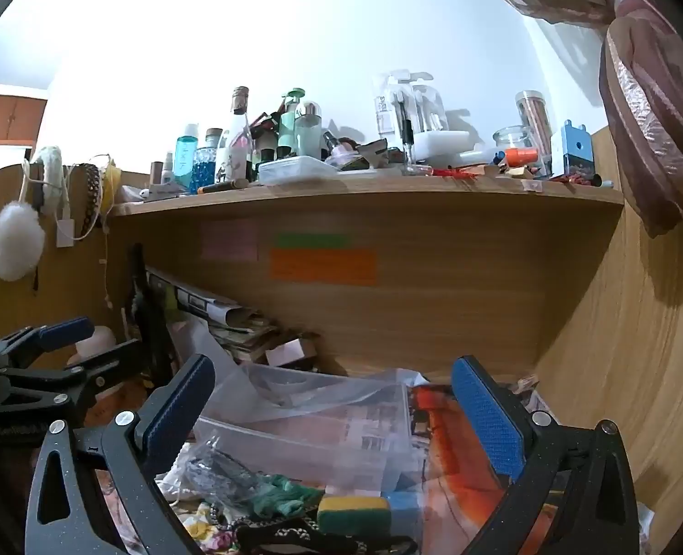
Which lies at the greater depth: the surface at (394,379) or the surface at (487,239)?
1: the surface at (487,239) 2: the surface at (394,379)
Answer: 2
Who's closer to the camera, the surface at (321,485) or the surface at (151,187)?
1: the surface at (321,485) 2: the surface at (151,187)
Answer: 1
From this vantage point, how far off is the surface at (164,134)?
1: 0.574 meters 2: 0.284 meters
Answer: 1
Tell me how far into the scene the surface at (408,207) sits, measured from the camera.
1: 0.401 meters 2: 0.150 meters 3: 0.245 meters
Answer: 1
